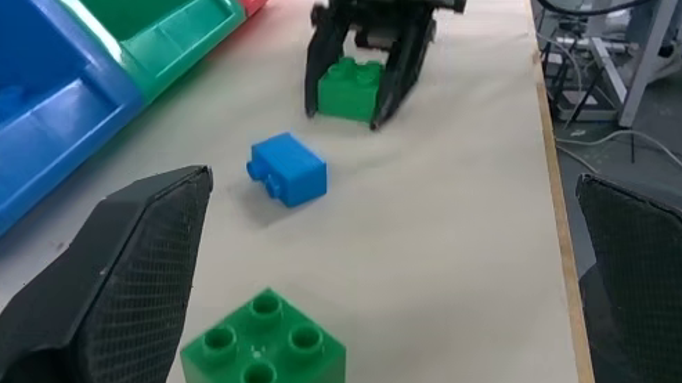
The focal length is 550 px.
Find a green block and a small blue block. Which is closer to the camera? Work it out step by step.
Green block: pixel (266, 369), depth ≈ 13.7 cm
Small blue block: pixel (291, 172), depth ≈ 22.2 cm
Depths: 13.7 < 22.2
Closer to the camera: green block
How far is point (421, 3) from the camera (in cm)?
30.2
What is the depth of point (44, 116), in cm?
19.9
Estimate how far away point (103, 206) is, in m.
0.08
